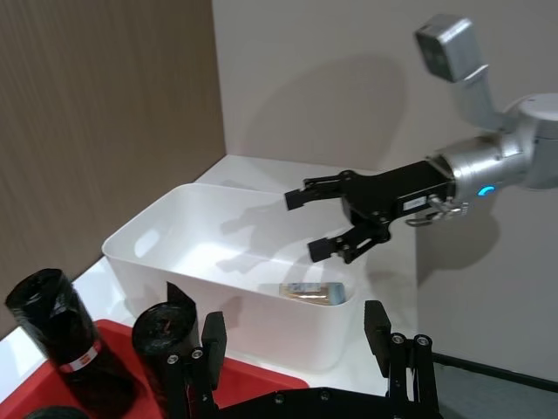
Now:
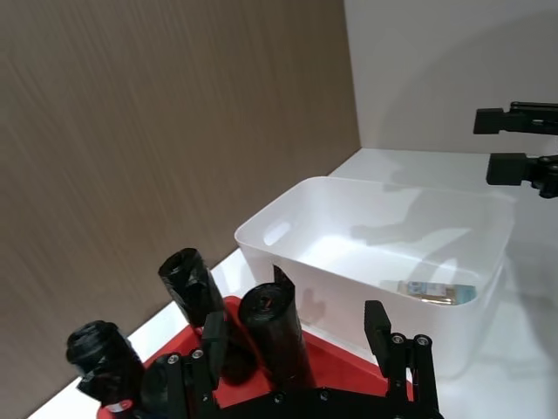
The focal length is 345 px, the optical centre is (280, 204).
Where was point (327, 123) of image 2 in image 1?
[195, 127]
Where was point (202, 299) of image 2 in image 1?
[72, 330]
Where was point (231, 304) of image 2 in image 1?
[103, 329]
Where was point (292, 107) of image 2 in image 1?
[160, 108]
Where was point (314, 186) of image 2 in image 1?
[187, 194]
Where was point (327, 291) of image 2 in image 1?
[214, 303]
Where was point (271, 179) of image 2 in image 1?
[136, 183]
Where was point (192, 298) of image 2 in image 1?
[56, 329]
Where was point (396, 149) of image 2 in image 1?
[260, 157]
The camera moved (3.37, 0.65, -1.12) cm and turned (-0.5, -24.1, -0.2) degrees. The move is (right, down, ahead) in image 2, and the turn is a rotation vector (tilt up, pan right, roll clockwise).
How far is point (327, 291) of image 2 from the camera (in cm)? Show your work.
Same point in image 1: (214, 303)
Lens distortion: small
Corrected for the turn = (214, 303) rotated by (0.5, 24.1, 0.2) degrees = (361, 301)
Shift in x = 361 - 327 = 34 px
Pixels from centre = 361 - 280 = 81 px
Depth = (focal length · move right - pixels from centre · move ahead) / shift = (345 · 3.37 - 81 · (-1.12)) / 34 = (1162.65 - (-90.72)) / 34 = 1253.37 / 34 = 36.9 cm
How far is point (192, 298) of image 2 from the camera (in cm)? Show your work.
Same point in image 1: (56, 329)
Lens distortion: small
Corrected for the turn = (56, 329) rotated by (0.5, 24.1, 0.2) degrees = (226, 307)
Shift in x = 226 - 192 = 34 px
Pixels from centre = 226 - 280 = -54 px
Depth = (focal length · move right - pixels from centre · move ahead) / shift = (345 · 3.37 - (-54) · (-1.12)) / 34 = (1162.65 - 60.48) / 34 = 1102.17 / 34 = 32.4 cm
